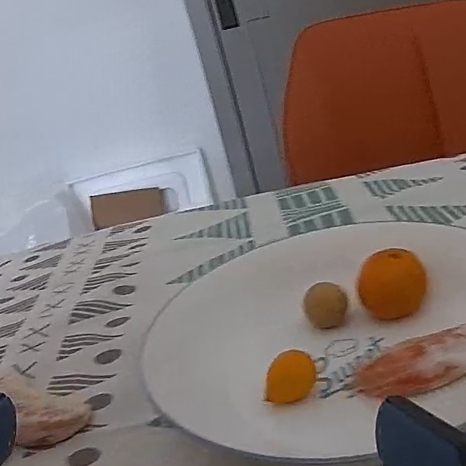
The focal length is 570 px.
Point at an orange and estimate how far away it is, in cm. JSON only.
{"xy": [393, 281], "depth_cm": 29.4}
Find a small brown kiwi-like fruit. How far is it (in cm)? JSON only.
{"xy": [326, 305], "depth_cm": 31.2}
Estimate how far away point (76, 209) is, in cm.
181.1
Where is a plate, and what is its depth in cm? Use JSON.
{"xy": [212, 346], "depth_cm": 30.9}
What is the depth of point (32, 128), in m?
1.808
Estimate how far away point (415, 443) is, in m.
0.104
